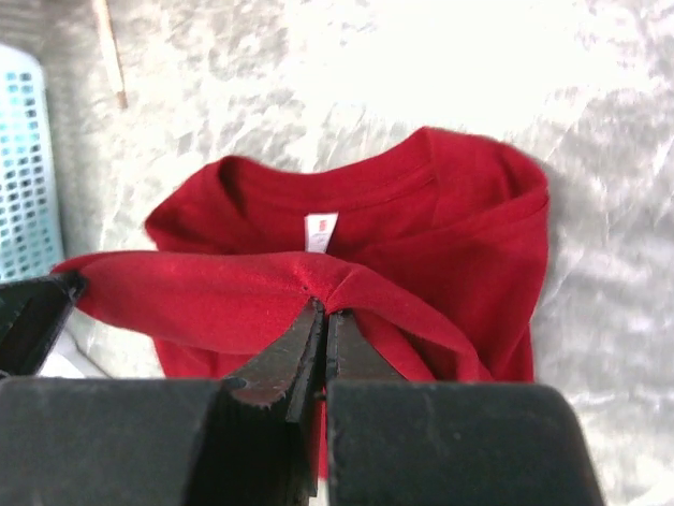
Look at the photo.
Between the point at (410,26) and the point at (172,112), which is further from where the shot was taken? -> The point at (172,112).
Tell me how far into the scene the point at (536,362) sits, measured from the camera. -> 21.7cm.
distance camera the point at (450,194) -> 21.0cm.
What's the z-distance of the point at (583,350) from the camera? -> 20.3cm.
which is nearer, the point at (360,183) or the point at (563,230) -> The point at (563,230).
